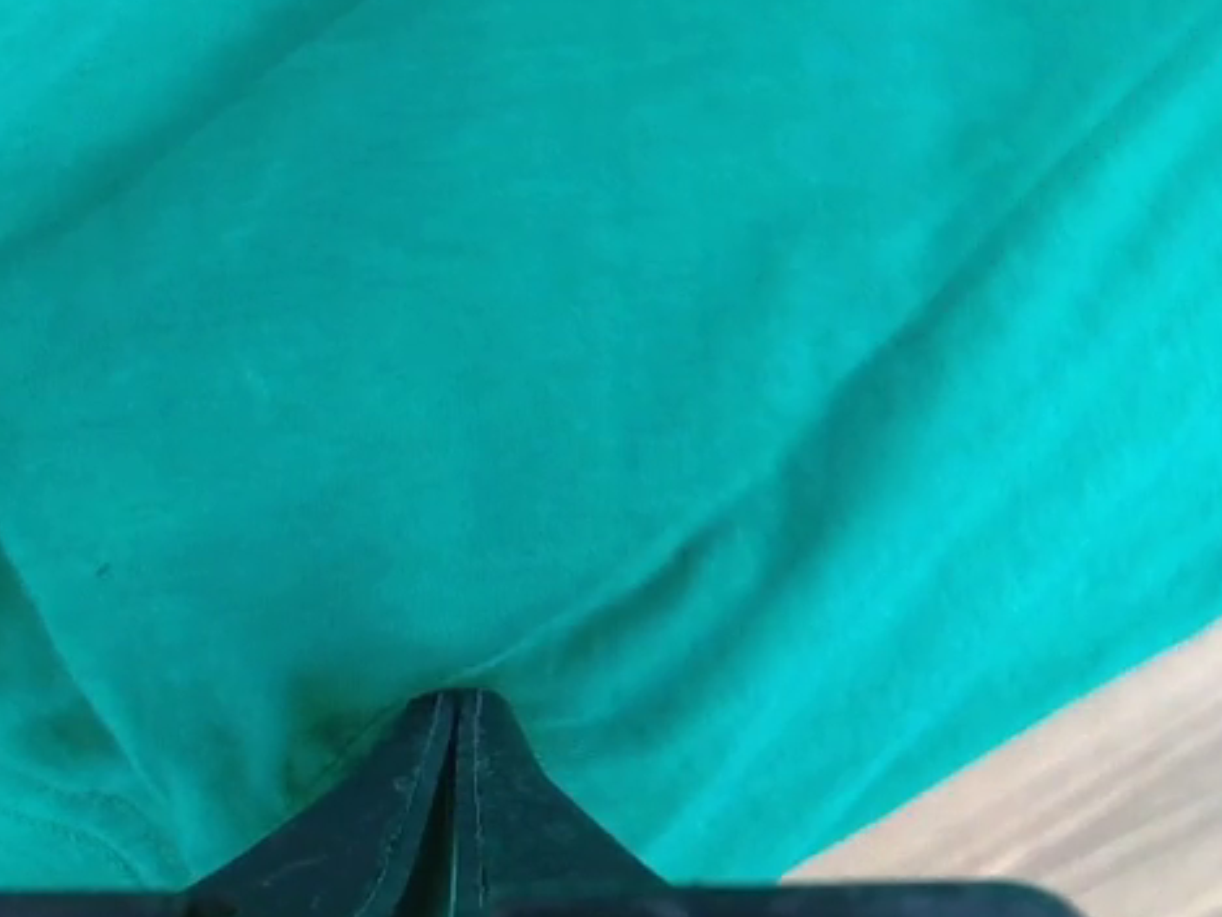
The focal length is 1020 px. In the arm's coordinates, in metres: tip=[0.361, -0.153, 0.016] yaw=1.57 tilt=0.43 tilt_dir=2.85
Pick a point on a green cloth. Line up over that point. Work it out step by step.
Green cloth: at (517, 350)
Going straight down, the gripper lands at: (457, 708)
Offset right in the image ≈ 0.009 m
Offset up in the image ≈ 0.052 m
Image right, in the arm's axes = (cos(yaw), sin(yaw)) = (cos(1.57), sin(1.57)) = (0.001, 1.000)
Image up, in the arm's axes = (-sin(yaw), cos(yaw)) = (-1.000, 0.001)
Move = offset right × image right + offset up × image up = 0.009 × (0.001, 1.000) + 0.052 × (-1.000, 0.001) = (-0.052, 0.009) m
New position = tip + move = (0.361, -0.153) + (-0.052, 0.009) = (0.309, -0.144) m
Length of the move = √((-0.052)² + 0.009²) = 0.053 m
Lined up before the move (within 0.02 m)? 0.053 ≥ 0.02, so no
